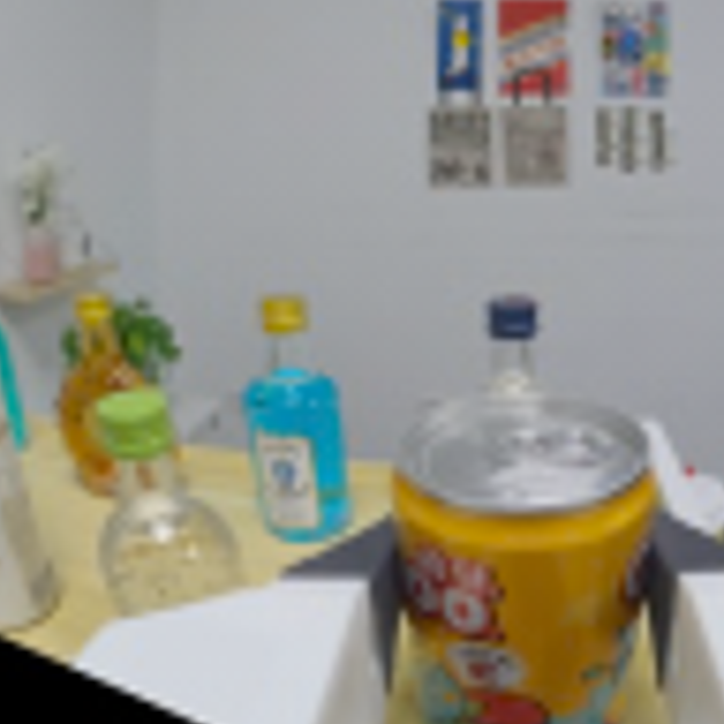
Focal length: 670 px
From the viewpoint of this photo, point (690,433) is 196 centimeters away.
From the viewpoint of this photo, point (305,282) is 206 centimeters away.
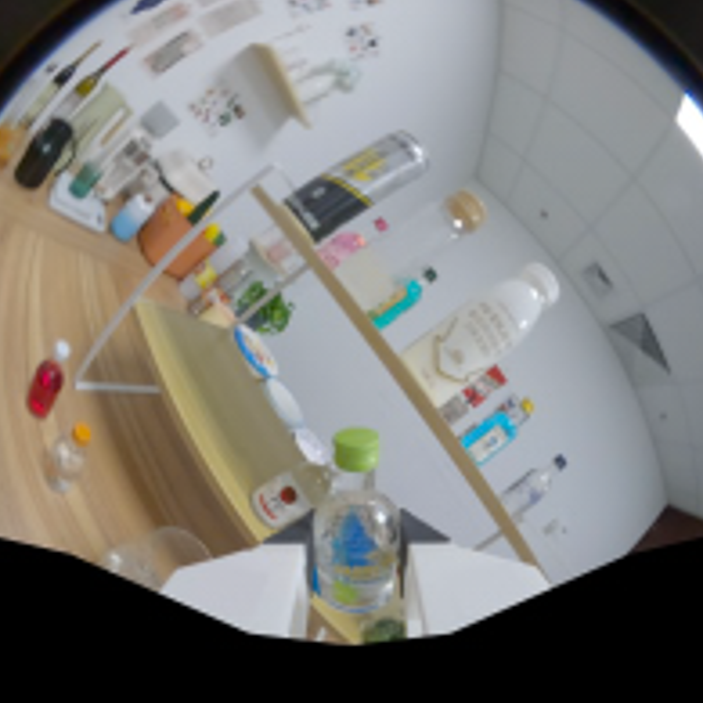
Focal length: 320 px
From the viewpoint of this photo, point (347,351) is 210 centimeters away.
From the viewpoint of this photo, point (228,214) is 119 centimeters away.
